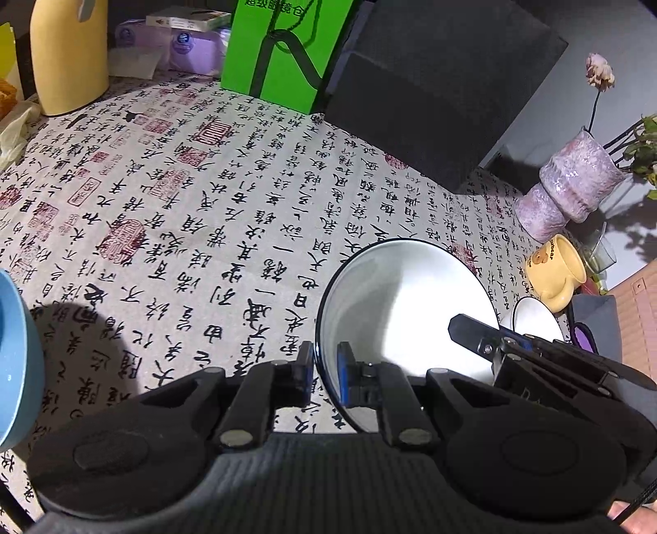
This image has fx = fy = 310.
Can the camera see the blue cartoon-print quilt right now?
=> nope
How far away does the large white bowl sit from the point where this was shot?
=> ~200 millimetres
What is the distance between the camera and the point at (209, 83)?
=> ~465 millimetres
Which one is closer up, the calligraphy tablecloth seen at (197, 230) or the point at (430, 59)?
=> the calligraphy tablecloth seen at (197, 230)
